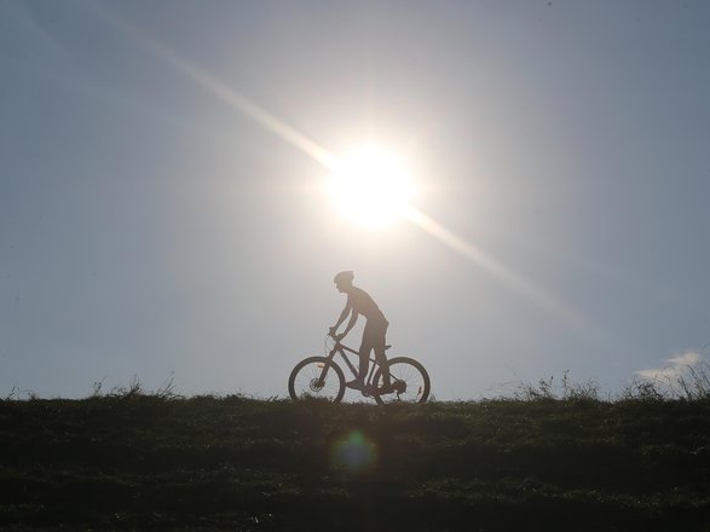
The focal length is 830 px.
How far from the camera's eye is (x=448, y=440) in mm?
13995

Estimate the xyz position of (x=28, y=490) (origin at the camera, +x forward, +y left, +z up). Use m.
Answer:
(11.79, 4.62, -3.18)

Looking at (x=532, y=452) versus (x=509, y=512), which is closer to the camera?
(x=509, y=512)

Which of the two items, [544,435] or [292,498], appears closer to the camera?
[292,498]

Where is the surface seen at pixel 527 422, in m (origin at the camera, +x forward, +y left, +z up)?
(15.05, -3.14, -2.84)

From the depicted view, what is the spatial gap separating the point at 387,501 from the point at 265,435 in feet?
11.0

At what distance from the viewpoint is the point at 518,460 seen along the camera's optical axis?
13.3 meters

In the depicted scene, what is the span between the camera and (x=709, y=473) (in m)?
12.7

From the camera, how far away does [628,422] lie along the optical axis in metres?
14.9

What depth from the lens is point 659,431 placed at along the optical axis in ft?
47.4

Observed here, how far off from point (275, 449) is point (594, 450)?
521cm

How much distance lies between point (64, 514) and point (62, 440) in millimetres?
2929

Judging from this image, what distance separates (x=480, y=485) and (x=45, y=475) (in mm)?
6413

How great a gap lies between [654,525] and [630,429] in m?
3.82

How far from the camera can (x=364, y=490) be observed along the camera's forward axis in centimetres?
1198

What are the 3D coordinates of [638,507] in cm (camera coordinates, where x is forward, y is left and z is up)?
(1125, -384, -328)

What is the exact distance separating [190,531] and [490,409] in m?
7.49

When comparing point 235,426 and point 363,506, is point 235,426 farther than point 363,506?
Yes

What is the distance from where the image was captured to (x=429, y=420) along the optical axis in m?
14.9

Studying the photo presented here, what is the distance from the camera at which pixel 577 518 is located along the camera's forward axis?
11124mm

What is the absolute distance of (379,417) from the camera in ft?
49.0
